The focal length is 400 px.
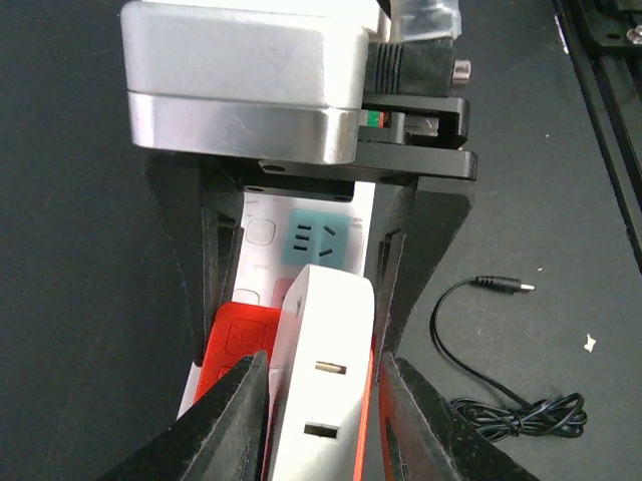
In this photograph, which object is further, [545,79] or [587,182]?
[545,79]

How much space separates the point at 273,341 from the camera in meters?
0.142

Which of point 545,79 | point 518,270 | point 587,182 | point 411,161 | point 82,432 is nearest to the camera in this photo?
point 411,161

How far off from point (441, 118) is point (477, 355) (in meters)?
0.153

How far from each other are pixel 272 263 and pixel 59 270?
147 millimetres

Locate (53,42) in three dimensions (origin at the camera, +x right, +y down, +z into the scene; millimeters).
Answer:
(-214, -161, 311)

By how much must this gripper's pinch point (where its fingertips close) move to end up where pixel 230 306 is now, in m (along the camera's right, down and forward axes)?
(-0.035, -0.010, 0.051)

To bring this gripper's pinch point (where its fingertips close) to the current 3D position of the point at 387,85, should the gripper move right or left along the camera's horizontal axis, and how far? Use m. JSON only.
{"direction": "right", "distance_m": 0.019}

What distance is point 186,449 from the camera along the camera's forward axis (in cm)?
5.8

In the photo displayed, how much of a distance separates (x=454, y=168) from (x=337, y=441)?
0.274 ft

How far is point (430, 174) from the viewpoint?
0.121 m

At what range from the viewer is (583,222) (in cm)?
26.1

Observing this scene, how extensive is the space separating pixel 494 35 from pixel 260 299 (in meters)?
0.302

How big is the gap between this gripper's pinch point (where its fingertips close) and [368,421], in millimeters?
135

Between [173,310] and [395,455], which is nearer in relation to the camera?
[395,455]

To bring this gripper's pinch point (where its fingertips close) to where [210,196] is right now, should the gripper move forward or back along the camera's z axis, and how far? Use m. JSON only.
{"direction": "forward", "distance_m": 0.040}

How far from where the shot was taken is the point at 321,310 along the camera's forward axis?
9.4cm

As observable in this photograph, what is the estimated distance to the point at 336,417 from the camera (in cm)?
8.4

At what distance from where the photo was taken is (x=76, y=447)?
204 millimetres

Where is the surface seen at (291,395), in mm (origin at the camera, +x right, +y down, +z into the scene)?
(-7, 33, 85)

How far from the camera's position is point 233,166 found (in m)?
0.149

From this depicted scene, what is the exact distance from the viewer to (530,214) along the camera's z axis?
263mm

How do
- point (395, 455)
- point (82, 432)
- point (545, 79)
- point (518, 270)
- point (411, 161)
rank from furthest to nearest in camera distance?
point (545, 79) → point (518, 270) → point (82, 432) → point (411, 161) → point (395, 455)

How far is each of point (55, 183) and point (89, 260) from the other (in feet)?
0.212

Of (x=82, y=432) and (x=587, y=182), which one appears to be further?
(x=587, y=182)

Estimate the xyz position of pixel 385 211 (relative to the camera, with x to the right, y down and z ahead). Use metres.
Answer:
(0.042, -0.021, 0.259)
